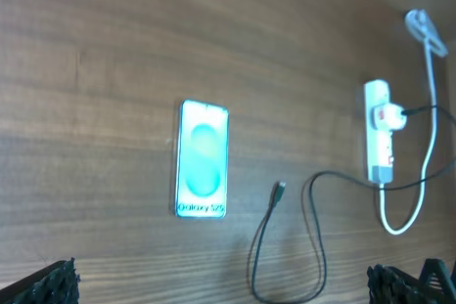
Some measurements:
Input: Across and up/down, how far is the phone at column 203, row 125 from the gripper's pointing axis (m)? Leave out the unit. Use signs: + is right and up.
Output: [-0.035, -0.059]
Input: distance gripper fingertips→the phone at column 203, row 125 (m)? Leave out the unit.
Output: 0.324
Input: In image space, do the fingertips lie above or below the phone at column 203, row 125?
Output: below
